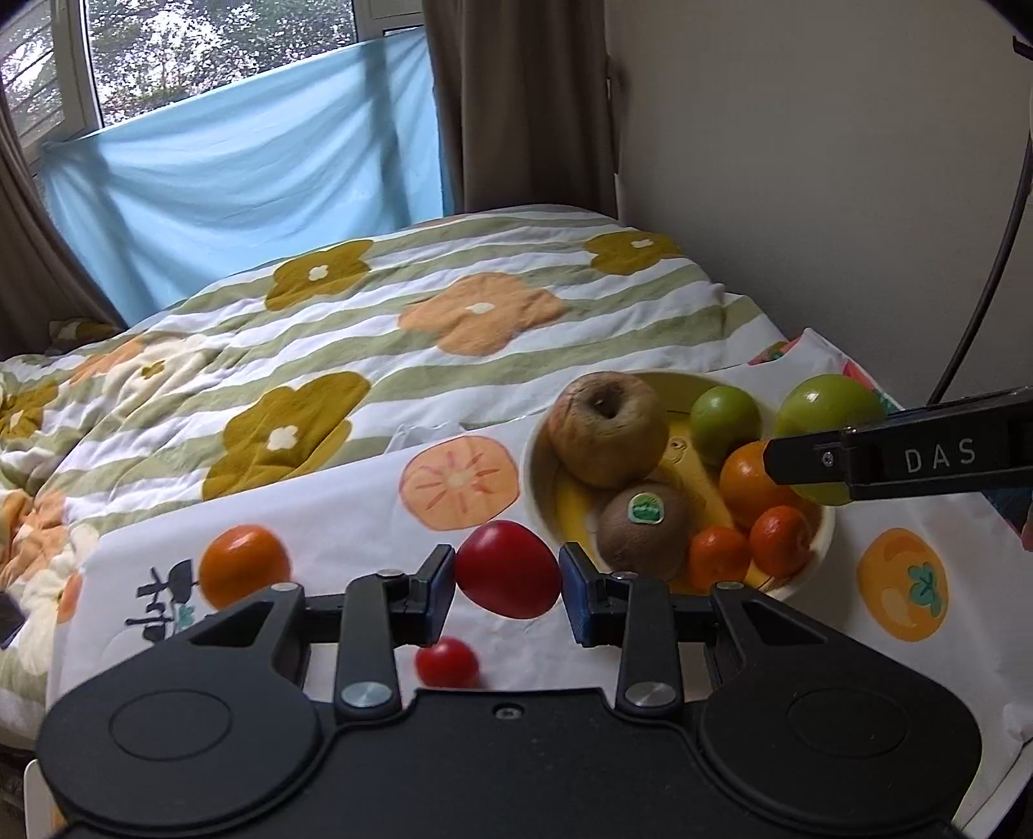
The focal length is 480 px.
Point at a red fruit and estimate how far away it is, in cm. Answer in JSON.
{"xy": [509, 570], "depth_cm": 13.8}
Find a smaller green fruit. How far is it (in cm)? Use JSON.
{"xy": [725, 417], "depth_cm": 29.1}
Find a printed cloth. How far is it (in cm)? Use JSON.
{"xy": [834, 608], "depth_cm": 23.6}
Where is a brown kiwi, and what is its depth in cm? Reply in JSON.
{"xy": [643, 533], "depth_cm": 24.2}
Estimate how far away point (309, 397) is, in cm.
71.5
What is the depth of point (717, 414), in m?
0.293
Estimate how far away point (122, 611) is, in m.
0.261
